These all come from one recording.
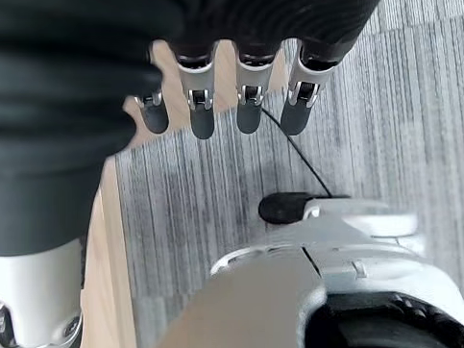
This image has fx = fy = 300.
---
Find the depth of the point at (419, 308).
4.2in

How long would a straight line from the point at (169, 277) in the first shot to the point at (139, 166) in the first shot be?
10.6in

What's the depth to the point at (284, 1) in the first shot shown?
2.8in

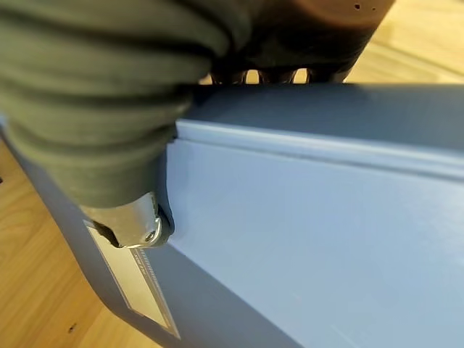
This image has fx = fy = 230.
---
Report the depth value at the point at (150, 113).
2.4in

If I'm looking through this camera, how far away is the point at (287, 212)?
2.7in

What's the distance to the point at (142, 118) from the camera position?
2.4in

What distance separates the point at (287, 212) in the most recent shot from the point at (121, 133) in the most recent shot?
2.0in

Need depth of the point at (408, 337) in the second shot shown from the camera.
2.8in

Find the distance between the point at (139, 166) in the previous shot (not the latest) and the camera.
27.7in

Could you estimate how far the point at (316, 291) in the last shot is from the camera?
3.0in

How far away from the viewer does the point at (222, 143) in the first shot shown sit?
26.5in

